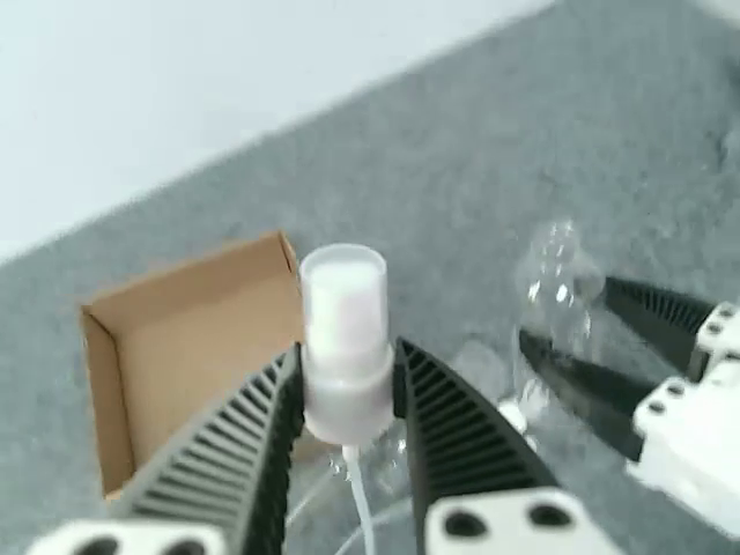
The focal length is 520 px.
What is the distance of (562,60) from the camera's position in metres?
0.561

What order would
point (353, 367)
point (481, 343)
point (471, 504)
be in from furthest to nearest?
point (481, 343) > point (353, 367) > point (471, 504)

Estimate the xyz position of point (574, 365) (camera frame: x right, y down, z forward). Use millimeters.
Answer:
(86, 35, 220)

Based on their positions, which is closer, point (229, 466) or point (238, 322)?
point (229, 466)

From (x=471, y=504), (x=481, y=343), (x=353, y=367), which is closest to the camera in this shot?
(x=471, y=504)

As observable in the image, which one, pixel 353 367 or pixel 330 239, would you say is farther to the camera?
pixel 330 239

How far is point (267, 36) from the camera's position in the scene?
19.06 inches

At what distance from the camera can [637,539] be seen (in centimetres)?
32.5

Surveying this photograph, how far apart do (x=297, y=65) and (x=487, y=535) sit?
0.522 m

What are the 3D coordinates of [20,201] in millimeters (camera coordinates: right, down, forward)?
(-318, -74, 476)

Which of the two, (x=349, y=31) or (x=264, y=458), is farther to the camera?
(x=349, y=31)

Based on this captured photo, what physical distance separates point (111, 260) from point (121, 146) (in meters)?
0.108

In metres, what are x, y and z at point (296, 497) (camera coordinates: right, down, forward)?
(-0.049, 0.144, 0.349)

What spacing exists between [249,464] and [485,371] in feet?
1.038

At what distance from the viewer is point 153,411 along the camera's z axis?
0.393 meters

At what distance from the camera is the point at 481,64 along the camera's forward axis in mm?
563

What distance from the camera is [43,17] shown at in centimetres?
37.8

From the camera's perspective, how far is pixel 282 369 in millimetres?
117

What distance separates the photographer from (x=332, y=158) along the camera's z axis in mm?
517

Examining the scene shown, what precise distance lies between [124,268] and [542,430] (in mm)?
374

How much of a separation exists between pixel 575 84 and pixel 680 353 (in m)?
0.403

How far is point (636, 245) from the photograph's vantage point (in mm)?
442

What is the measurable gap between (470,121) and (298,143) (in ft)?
0.572
